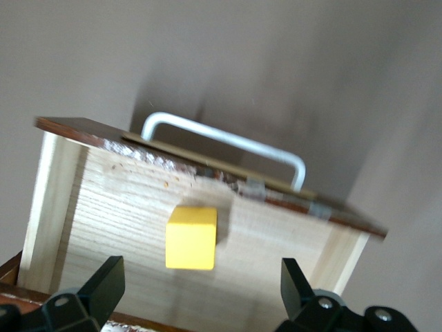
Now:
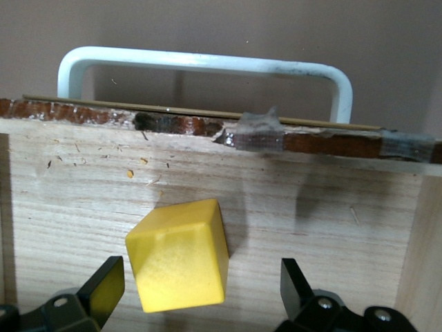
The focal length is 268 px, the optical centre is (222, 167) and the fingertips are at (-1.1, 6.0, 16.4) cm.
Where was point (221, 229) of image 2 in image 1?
[215, 230]
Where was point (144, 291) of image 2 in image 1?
[168, 256]
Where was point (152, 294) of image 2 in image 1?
[172, 259]
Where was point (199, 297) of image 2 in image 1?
[200, 265]
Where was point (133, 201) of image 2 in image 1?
[163, 201]
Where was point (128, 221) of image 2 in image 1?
[156, 213]
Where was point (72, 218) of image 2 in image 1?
[120, 204]
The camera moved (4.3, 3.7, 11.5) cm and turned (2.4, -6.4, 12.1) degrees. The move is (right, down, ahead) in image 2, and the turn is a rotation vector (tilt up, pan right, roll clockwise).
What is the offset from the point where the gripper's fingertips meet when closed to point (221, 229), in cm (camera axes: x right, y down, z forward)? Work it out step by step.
Match in image 1: (215, 230)
Lens distortion: small
Without the rotation = (215, 230) rotated by (-2.4, 6.4, -12.1) degrees = (260, 239)
Shift in x = 260 - 221 = 39 px
Pixels from centre = 260 - 222 = 38 px
Depth = (focal length * move right - pixels from centre * move ahead) / shift = (268 * 4.3 - 38 * 11.5) / 39 = (1152.4 - 437) / 39 = 715.4 / 39 = 18.3 cm
Right of the camera = (x - centre x) * depth / focal length = (221 - 222) * 18.3 / 268 = -0.1 cm
Down from the camera = (y - centre y) * depth / focal length = (229 - 167) * 18.3 / 268 = 4.2 cm
Offset = (right, down, depth) - fingertips = (-0.1, 4.2, 18.3) - (-1.1, 6.0, 16.4) = (1.0, -1.8, 1.9) cm
Would closing now pinch that exact spot? no
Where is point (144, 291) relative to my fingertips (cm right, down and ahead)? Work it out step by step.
Match in image 1: (168, 256)
Lens distortion: small
Without the rotation = (168, 256) rotated by (-2.4, 6.4, -12.1) degrees = (219, 274)
Shift in x = 219 - 144 = 75 px
Pixels from centre = 219 - 222 = -3 px
Depth = (focal length * move right - pixels from centre * move ahead) / shift = (268 * 4.3 - (-3) * 11.5) / 75 = (1152.4 - (-34.5)) / 75 = 1186.9 / 75 = 15.8 cm
Right of the camera = (x - centre x) * depth / focal length = (144 - 222) * 15.8 / 268 = -4.6 cm
Down from the camera = (y - centre y) * depth / focal length = (291 - 167) * 15.8 / 268 = 7.3 cm
Offset = (right, down, depth) - fingertips = (-4.6, 7.3, 15.8) - (-1.1, 6.0, 16.4) = (-3.5, 1.3, -0.6) cm
Would closing now pinch that exact spot? maybe
